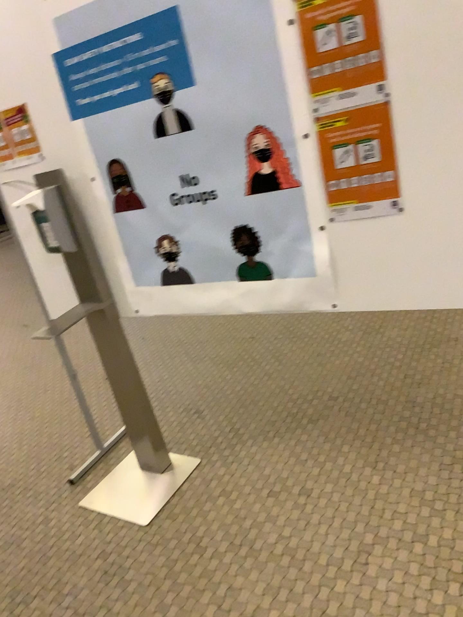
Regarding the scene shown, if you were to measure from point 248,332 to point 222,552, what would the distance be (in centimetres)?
186

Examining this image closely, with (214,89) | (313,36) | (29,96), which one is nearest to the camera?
(313,36)

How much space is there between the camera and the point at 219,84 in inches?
58.2

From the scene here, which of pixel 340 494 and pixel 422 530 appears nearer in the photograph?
pixel 422 530

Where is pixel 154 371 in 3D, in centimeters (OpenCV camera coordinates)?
(-49, 45, 329)

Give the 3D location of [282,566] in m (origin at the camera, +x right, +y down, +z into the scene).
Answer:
(0.17, 0.87, 1.68)

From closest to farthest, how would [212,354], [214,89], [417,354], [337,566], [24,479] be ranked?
[214,89] < [337,566] < [24,479] < [417,354] < [212,354]

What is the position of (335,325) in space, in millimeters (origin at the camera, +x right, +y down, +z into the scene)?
(674, 152, 3291)

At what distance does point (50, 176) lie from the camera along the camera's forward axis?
6.20ft

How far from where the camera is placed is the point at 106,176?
1.79 metres

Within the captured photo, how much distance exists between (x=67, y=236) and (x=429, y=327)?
2010 millimetres

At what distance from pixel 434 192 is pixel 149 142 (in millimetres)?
886

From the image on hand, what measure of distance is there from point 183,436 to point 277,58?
1.78 metres

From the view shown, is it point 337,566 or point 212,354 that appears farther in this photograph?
point 212,354

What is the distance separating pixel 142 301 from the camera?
1.94 meters

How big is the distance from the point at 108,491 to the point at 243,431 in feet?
2.18

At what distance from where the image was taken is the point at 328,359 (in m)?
2.90

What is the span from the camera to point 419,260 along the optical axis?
142 centimetres

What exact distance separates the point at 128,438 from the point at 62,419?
0.83m

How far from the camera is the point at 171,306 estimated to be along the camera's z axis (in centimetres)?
189

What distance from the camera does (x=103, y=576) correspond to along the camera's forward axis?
1814mm

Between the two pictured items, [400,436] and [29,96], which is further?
[400,436]

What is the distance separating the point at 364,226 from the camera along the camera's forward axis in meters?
1.46
